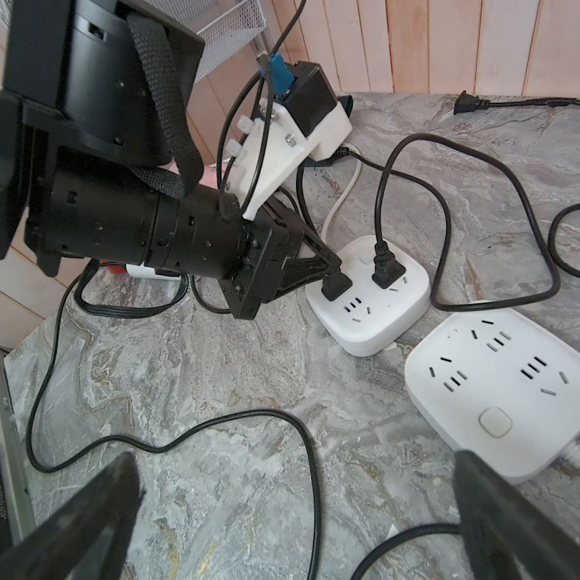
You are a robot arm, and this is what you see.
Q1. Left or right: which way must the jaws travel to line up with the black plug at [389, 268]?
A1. The side of the gripper that the black plug at [389, 268] is on is the right.

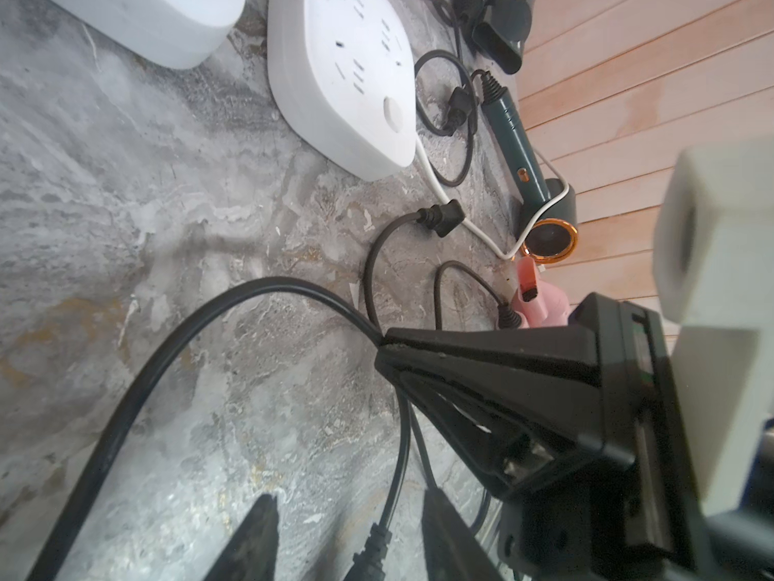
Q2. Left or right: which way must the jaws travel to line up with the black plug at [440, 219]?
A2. The side of the gripper that the black plug at [440, 219] is on is the right.

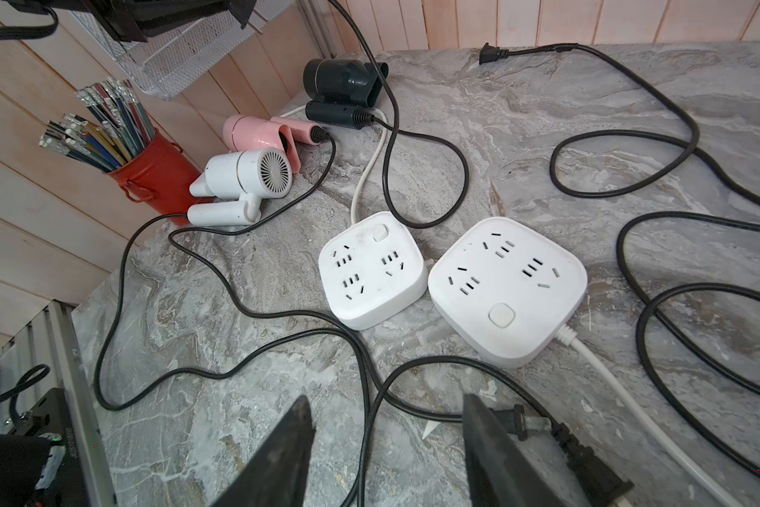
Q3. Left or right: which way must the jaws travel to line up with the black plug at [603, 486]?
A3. The side of the gripper that the black plug at [603, 486] is on is the right.

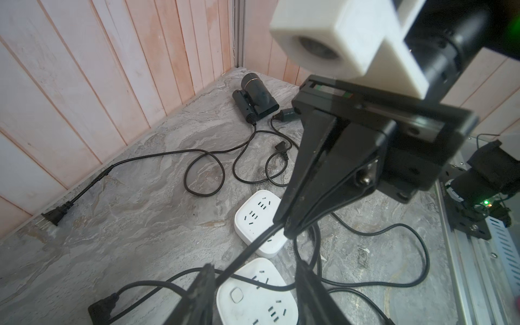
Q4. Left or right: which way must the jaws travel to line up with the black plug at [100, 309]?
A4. The side of the gripper that the black plug at [100, 309] is on is the left.

